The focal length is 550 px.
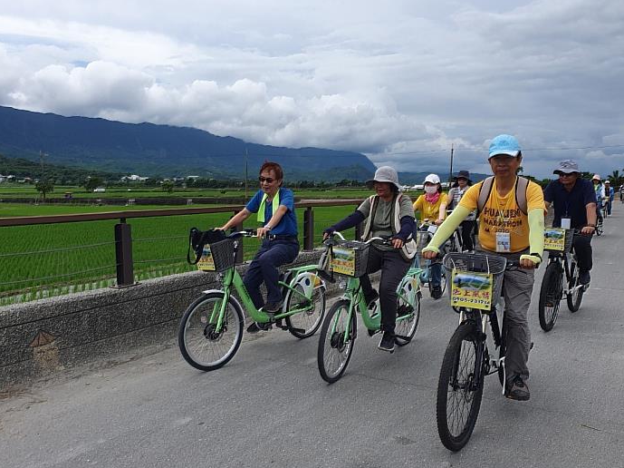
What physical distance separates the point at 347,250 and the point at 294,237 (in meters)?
1.16

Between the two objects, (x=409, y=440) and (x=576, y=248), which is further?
(x=576, y=248)

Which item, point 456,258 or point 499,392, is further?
point 499,392

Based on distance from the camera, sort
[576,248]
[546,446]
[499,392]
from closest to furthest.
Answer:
[546,446]
[499,392]
[576,248]

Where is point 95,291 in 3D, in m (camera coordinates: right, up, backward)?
(-2.04, -0.54, -5.29)

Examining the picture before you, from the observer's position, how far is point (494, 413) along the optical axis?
393 cm

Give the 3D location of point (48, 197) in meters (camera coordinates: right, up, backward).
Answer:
(-33.04, 4.61, -70.35)

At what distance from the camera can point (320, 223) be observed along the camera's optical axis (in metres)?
19.7

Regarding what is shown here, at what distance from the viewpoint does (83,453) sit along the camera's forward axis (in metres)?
3.47

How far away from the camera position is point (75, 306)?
4993mm

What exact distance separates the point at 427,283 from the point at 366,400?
4.07m

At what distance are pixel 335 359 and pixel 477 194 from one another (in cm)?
179

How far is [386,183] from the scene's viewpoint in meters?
4.96

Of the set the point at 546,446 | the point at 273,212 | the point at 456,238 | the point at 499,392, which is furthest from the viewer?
the point at 456,238

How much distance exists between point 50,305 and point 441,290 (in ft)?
17.1

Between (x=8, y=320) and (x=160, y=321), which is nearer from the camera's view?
(x=8, y=320)

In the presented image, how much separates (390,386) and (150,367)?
2.16m

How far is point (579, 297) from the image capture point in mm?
6941

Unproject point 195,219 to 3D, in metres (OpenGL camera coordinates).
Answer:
(-6.17, 0.74, -29.39)

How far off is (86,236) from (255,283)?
49.8ft

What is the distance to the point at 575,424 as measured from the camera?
3.72 metres

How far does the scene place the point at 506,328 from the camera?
3939 millimetres

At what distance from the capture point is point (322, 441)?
3.54 meters
